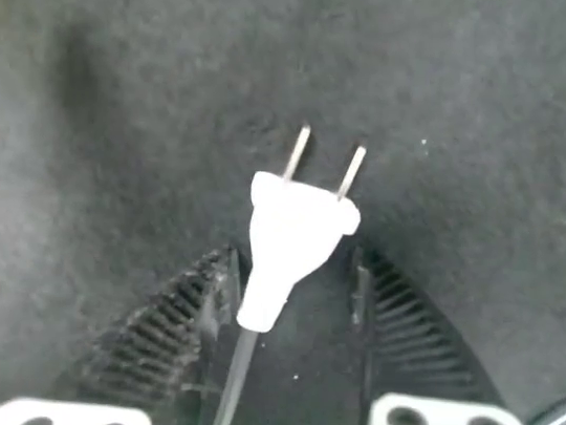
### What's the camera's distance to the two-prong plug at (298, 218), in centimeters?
about 11.0 centimeters

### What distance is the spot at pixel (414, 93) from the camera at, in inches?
about 3.8 inches

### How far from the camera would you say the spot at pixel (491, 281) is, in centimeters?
about 11.6 centimeters

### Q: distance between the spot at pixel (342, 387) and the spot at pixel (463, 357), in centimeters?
about 5.3 centimeters

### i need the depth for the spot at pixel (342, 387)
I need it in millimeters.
about 136 millimeters

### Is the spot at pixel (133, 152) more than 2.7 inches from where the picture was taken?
yes

